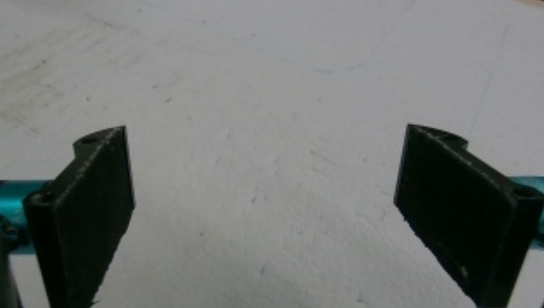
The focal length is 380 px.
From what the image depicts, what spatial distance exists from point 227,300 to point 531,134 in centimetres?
19.0

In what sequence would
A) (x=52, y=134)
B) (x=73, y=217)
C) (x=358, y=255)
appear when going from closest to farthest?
(x=73, y=217) < (x=358, y=255) < (x=52, y=134)

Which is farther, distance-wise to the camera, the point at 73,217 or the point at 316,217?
the point at 316,217

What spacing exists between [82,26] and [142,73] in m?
0.071

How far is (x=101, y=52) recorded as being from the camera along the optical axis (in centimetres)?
22.8

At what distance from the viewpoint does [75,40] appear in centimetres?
23.4

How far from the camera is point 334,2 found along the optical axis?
1.002 feet

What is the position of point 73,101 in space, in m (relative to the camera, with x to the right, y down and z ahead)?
(-0.108, -0.029, 0.195)

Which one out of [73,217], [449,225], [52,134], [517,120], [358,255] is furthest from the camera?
[517,120]

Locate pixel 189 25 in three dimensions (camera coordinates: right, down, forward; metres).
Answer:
(-0.059, -0.090, 0.261)

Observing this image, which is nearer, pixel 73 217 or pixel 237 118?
pixel 73 217

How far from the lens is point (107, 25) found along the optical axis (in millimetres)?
251

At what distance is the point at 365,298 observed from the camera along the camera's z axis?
0.464 feet

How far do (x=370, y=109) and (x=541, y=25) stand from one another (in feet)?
0.634

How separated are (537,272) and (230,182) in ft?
0.427

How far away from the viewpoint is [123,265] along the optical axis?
13.7 cm

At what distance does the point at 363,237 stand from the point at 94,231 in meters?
0.113

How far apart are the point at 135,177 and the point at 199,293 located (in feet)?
0.206

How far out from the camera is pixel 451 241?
9.1 cm

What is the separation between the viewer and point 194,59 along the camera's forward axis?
0.234 metres

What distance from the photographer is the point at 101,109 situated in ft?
0.633

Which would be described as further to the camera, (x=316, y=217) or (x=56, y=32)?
(x=56, y=32)

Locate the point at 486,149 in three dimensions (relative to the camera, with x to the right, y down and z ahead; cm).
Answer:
(11.0, -0.2, 20.7)
